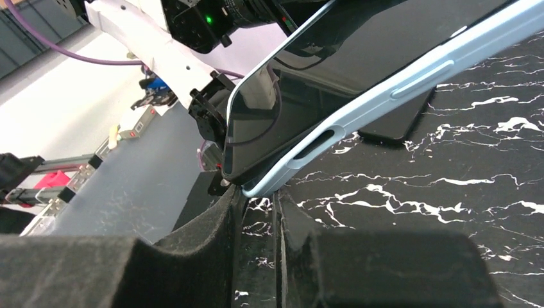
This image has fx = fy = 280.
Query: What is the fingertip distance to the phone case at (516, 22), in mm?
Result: 119 mm, roughly.
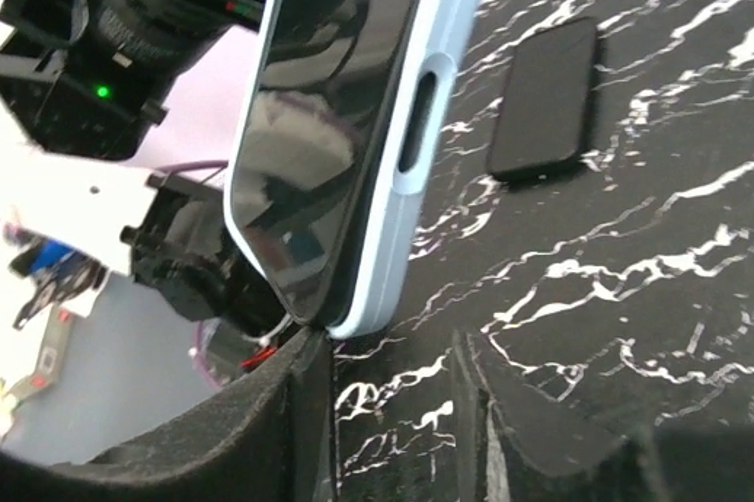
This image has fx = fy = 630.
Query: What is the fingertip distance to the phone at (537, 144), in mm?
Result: 333 mm, roughly.
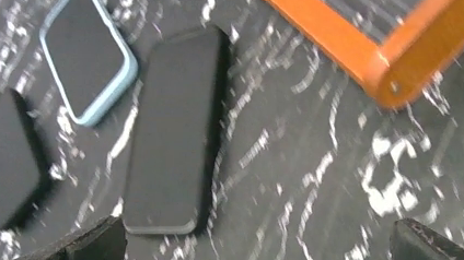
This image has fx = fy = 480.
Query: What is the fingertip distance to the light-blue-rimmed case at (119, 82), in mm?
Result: 278 mm, roughly.
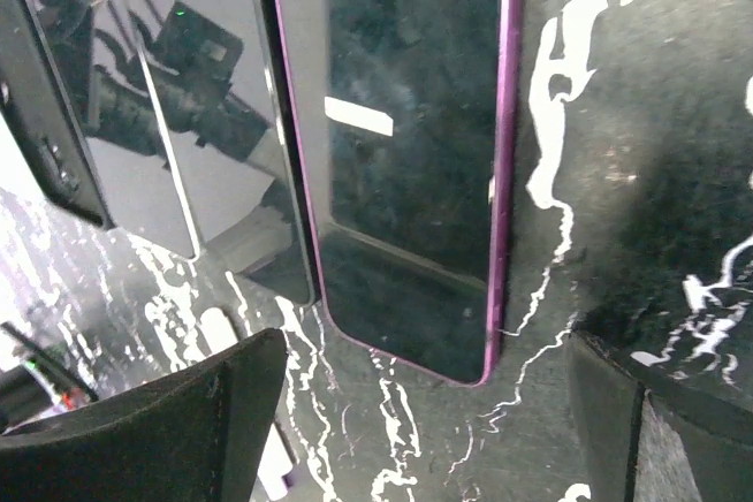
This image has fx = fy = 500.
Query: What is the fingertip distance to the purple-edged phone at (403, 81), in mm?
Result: 74 mm, roughly.
